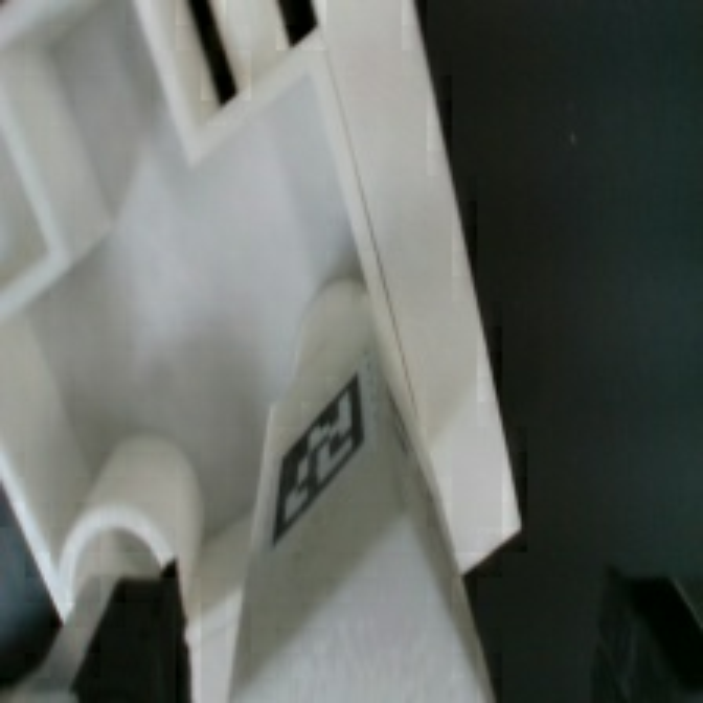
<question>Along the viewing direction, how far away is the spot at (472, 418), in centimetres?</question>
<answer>13 cm.</answer>
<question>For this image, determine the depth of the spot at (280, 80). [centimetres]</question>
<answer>12 cm.</answer>
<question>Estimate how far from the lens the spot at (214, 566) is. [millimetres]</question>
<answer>157 mm.</answer>
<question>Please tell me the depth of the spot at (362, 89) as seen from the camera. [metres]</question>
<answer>0.12 m.</answer>
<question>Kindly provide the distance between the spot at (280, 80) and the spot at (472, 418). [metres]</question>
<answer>0.07 m.</answer>
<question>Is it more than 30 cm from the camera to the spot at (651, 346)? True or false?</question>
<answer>False.</answer>
